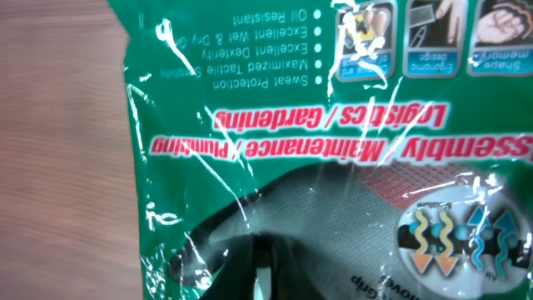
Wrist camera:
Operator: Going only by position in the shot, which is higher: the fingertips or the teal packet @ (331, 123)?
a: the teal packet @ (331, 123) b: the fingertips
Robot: a
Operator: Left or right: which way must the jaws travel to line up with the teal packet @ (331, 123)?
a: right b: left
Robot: a
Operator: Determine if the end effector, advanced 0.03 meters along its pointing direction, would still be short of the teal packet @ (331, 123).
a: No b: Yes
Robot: a
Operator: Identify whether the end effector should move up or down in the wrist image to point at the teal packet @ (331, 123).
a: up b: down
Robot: a
